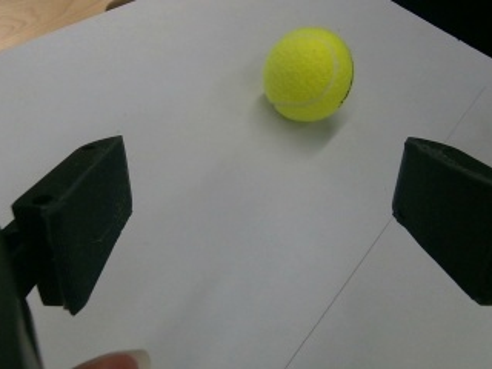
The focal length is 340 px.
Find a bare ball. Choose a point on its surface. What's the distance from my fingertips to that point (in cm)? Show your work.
Where the fingertips would meet: at (256, 170), depth ~ 10.8 cm
Bare ball: at (308, 74), depth ~ 22.0 cm
Ahead = object depth - fingertip depth = 22.0 - 10.8 = 11.2 cm
Right of the fingertips ~ 3.9 cm
Down from the fingertips ~ -6.8 cm
Distance = sqrt(ahead**2 + right**2 + down**2) = sqrt(11.2**2 + 3.9**2 + (-6.8)**2) = 13.7 cm
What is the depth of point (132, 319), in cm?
17.2
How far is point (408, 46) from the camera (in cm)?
35.5
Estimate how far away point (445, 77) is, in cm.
33.7
